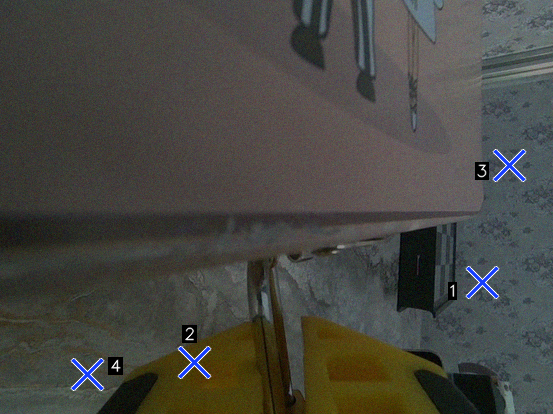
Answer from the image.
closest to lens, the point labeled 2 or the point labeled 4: The point labeled 2
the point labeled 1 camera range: 57.9 cm
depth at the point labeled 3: 60.0 cm
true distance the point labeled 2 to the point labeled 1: 63.8 cm
